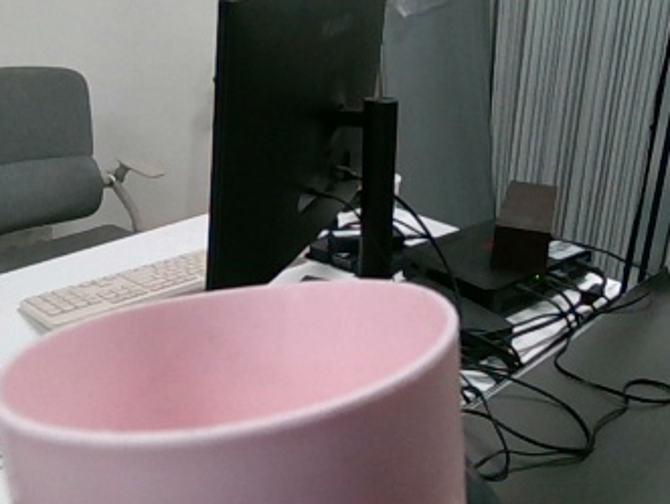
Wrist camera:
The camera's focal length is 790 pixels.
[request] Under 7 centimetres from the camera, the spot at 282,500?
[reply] no
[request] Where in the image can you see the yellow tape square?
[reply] not found
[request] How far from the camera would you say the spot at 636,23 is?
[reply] approx. 221.9 centimetres
